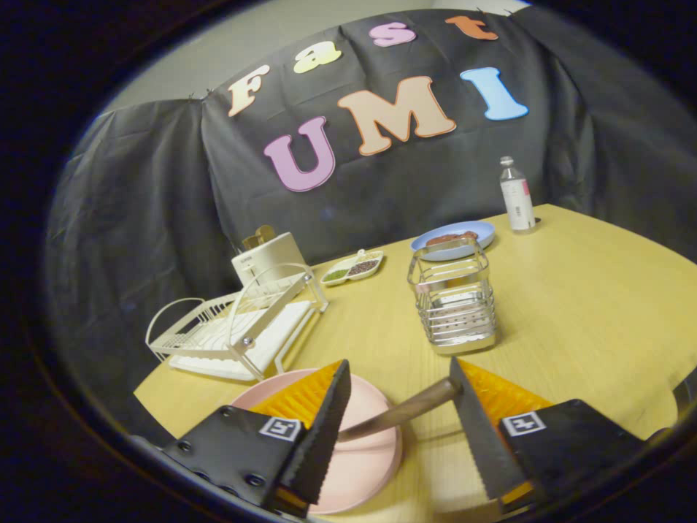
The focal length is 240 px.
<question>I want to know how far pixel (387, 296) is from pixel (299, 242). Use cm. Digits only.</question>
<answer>67.8</answer>
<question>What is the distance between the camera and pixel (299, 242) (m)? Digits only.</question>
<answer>1.014</answer>
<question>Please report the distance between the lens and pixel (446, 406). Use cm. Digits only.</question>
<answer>15.5</answer>
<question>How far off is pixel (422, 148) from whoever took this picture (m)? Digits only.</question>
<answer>0.721</answer>
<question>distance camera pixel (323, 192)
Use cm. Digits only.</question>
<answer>89.8</answer>
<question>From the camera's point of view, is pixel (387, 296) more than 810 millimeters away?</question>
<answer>no</answer>
